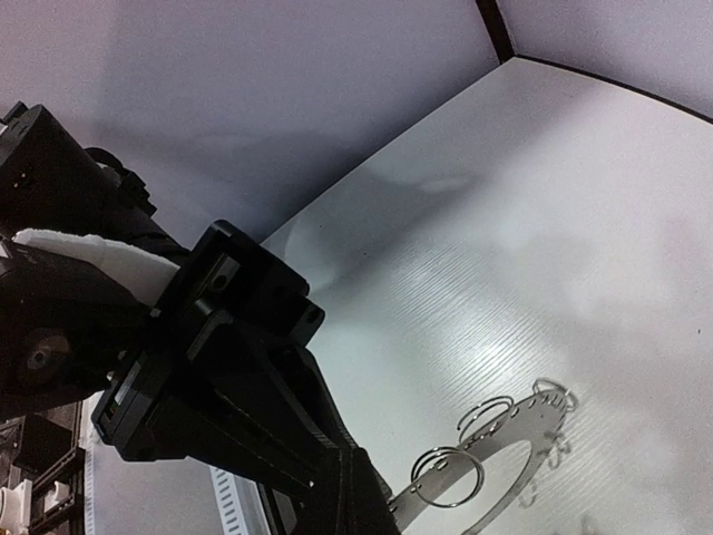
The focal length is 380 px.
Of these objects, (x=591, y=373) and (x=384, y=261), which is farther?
(x=384, y=261)

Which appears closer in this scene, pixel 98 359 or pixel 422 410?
pixel 98 359

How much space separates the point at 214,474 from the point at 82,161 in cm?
43.6

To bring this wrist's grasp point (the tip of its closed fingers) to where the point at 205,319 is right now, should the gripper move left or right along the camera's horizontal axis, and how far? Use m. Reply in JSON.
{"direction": "left", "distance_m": 0.047}

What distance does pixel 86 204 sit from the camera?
0.459 ft

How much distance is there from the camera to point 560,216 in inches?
15.74

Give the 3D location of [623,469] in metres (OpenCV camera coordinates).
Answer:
(0.224, 0.163, 0.222)

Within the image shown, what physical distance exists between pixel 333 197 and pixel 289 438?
58.4 cm

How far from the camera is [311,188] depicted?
2.440ft

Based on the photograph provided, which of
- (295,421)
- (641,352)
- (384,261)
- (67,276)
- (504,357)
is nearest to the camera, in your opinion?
(67,276)

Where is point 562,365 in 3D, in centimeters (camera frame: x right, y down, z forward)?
(19.9, 8.9, 30.7)

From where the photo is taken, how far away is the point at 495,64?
740mm

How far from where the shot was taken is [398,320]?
438 mm

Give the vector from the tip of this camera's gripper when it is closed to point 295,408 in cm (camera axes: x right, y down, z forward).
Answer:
(-1.6, -0.8, 2.0)

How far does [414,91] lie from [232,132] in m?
0.371

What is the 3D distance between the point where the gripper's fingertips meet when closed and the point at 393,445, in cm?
28.5

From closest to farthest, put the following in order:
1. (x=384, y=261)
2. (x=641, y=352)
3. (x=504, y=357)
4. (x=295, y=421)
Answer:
(x=295, y=421) < (x=641, y=352) < (x=504, y=357) < (x=384, y=261)

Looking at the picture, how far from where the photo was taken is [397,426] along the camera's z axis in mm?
359

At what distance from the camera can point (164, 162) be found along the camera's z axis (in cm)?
60.4

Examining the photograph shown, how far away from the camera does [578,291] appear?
13.31 inches

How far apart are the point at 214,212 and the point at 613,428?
69.6 centimetres

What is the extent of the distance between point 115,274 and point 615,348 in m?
0.373

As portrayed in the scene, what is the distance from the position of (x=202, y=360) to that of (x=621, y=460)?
0.320 meters

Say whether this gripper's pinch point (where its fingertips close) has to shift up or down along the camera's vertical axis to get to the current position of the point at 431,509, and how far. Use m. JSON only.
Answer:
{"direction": "down", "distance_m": 0.164}

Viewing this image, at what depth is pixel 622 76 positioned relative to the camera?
1.561 ft

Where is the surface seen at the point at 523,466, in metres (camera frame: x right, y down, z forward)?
(0.150, 0.169, 0.272)
